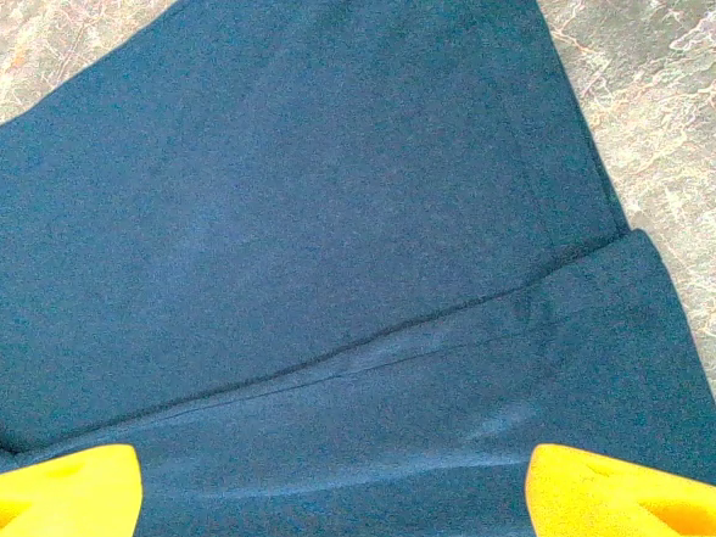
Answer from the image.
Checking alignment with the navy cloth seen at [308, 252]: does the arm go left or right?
left

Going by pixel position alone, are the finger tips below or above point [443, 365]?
below

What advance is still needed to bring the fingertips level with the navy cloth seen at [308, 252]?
around 16.2 centimetres

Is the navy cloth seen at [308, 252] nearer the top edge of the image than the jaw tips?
yes

